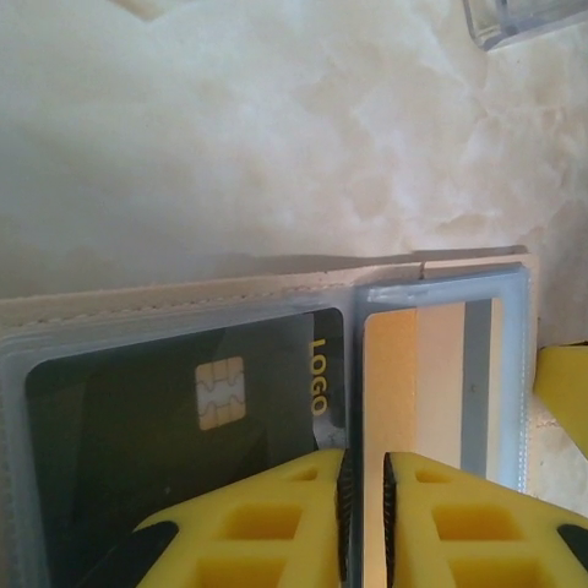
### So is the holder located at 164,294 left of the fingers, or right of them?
left

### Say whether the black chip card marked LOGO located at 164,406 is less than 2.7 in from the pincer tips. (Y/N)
Y

